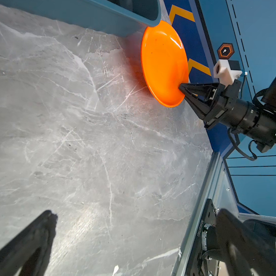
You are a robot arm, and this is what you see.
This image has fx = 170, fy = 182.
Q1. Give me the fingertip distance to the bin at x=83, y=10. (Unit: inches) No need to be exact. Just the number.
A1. 8

